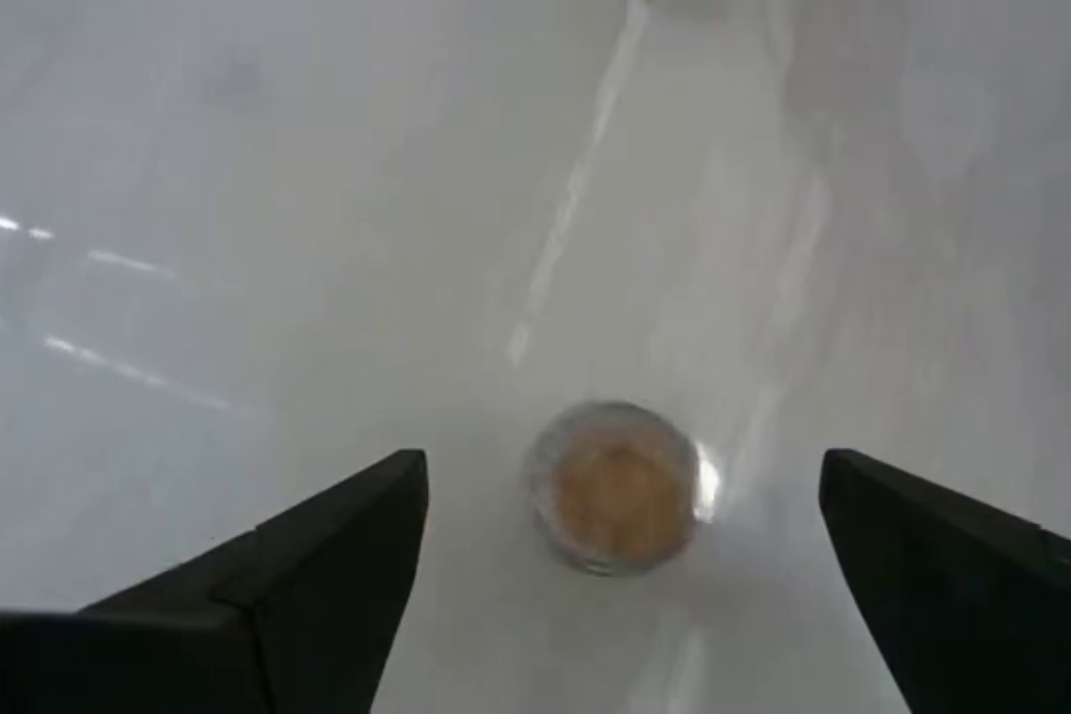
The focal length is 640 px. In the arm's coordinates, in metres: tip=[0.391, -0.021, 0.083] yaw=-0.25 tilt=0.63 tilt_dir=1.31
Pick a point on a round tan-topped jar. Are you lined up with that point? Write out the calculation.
Round tan-topped jar: pixel (611, 488)
Going straight down, the gripper lands at: (614, 491)
Error right in the image ≈ -0.001 m
Error up in the image ≈ 0.001 m
Image right, in the arm's axes = (cos(yaw), sin(yaw)) = (cos(-0.25), sin(-0.25)) = (0.969, -0.247)
Image up, in the arm's axes = (-sin(yaw), cos(yaw)) = (0.247, 0.969)
Move = error right × image right + error up × image up = -0.001 × (0.969, -0.247) + 0.001 × (0.247, 0.969) = (-0.001, 0.001) m
Goal = tip + move = (0.391, -0.021) + (-0.001, 0.001) = (0.390, -0.020) m
Length of the move = √((-0.001)² + 0.001²) = 0.001 m
Lined up (within 0.02 m)? 0.001 < 0.02, so yes
